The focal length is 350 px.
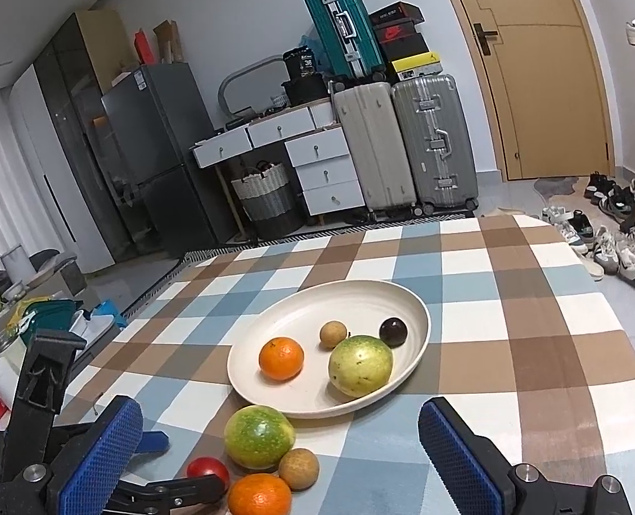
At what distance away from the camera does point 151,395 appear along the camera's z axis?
350 millimetres

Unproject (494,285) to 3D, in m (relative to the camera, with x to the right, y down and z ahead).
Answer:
(0.208, 0.026, 0.367)

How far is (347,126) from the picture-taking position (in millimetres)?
1840

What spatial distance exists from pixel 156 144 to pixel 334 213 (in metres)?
1.354

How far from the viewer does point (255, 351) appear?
361 millimetres

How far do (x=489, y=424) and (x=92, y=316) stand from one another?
112.9 cm

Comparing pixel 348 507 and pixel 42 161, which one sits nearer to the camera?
pixel 348 507

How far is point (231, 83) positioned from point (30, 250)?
272.9 cm

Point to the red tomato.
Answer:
(207, 469)

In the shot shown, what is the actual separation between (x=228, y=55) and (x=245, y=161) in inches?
34.99

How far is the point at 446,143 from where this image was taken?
1.706 meters

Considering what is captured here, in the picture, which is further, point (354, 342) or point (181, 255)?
point (181, 255)

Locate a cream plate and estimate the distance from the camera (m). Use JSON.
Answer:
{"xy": [310, 310], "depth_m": 0.415}

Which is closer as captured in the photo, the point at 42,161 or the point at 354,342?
the point at 354,342

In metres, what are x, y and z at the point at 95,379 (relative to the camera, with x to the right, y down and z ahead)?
(-0.327, 0.174, 0.411)

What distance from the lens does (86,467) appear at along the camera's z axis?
0.199 feet

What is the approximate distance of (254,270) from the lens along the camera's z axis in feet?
2.014

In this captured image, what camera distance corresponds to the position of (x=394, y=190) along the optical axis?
1943mm

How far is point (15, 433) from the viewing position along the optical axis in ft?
0.306
